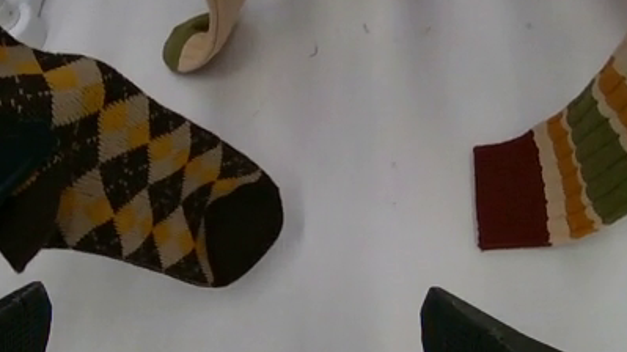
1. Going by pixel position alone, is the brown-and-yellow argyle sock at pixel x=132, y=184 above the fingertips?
yes
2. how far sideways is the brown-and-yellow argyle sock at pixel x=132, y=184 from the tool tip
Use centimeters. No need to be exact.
5 to the left
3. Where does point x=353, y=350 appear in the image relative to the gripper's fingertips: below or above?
below
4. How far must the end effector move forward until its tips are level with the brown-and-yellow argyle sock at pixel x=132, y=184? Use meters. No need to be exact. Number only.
0.11
